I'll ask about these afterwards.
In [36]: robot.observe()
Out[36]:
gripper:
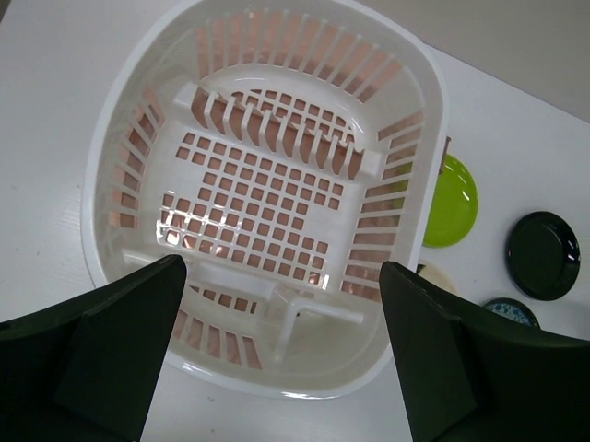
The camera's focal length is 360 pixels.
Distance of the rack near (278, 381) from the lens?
337mm
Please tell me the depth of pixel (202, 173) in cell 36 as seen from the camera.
478mm
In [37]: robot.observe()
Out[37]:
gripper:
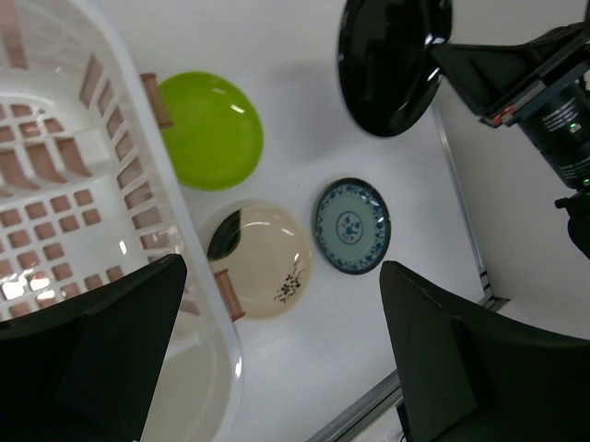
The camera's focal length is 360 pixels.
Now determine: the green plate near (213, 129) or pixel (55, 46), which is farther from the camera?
the green plate near (213, 129)
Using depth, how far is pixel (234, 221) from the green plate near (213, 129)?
123mm
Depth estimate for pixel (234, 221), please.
465mm
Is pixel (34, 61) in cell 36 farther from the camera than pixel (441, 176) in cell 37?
no
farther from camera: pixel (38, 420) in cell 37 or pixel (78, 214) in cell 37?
pixel (78, 214) in cell 37
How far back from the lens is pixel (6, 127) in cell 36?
436mm
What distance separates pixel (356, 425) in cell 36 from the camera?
514mm
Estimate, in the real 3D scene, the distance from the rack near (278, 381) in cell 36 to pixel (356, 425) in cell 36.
249mm
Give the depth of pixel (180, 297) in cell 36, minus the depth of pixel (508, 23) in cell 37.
-474mm
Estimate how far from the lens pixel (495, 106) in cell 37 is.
339mm
